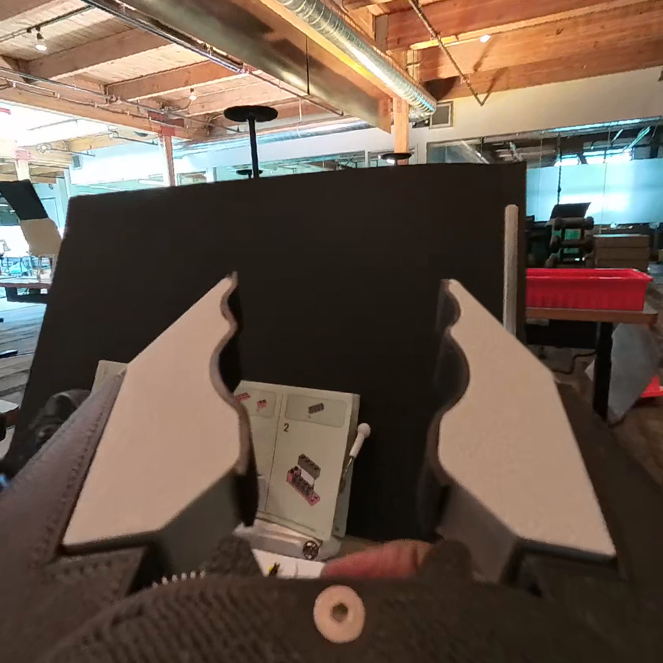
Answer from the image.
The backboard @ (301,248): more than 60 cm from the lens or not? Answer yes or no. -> No.
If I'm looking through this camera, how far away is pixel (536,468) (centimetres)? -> About 7 cm.
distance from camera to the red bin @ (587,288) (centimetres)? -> About 135 cm.
